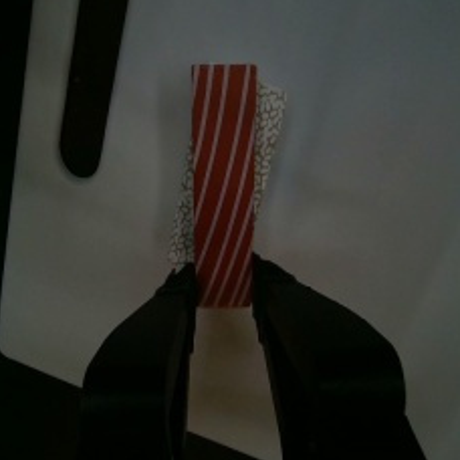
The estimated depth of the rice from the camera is 14 cm.
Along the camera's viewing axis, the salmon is 13 cm out.
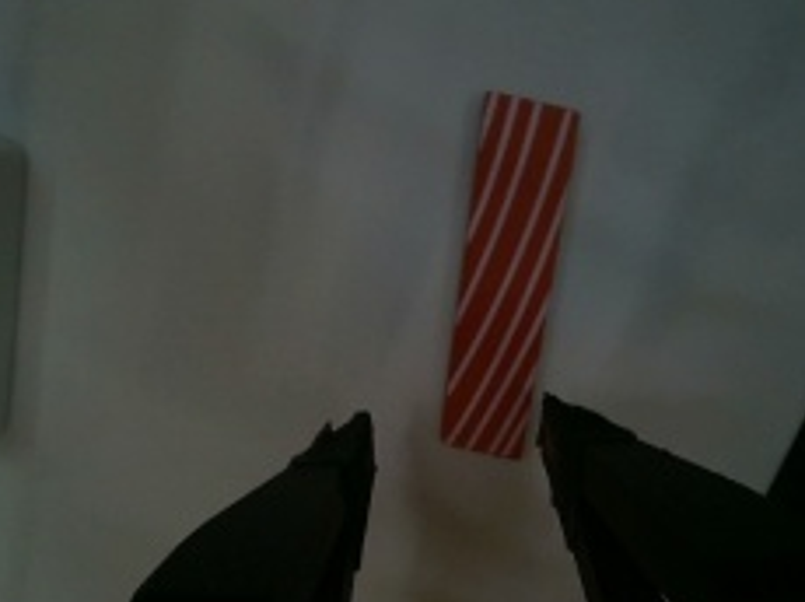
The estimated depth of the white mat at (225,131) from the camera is 15 cm.
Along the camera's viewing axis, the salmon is 15 cm out.
